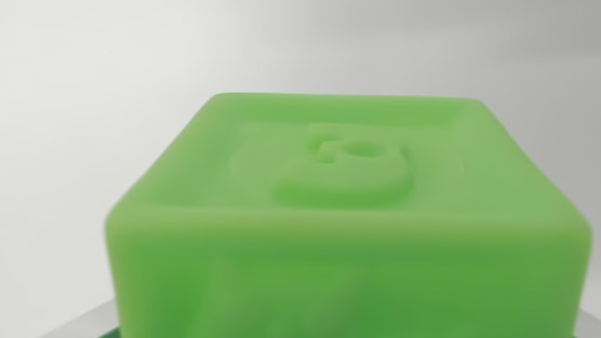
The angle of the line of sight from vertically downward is 22°.
